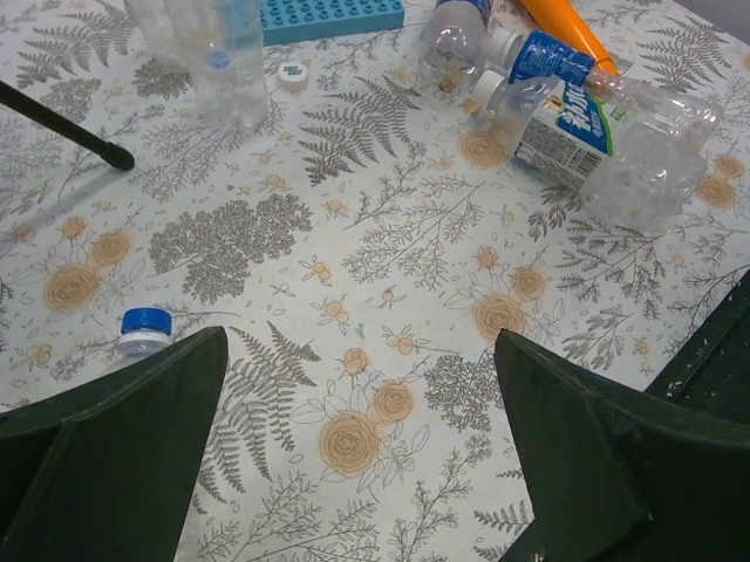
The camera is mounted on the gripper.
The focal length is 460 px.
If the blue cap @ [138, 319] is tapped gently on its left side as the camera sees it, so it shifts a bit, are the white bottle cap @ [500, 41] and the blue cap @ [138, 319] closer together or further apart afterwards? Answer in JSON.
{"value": "closer together"}

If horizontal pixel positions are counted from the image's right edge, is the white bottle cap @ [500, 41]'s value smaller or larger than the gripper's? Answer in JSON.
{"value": "smaller"}

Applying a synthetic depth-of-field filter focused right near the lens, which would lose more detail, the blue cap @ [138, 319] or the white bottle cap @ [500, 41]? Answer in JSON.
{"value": "the white bottle cap"}

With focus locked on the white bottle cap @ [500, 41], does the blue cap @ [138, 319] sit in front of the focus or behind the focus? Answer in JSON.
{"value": "in front of the focus"}

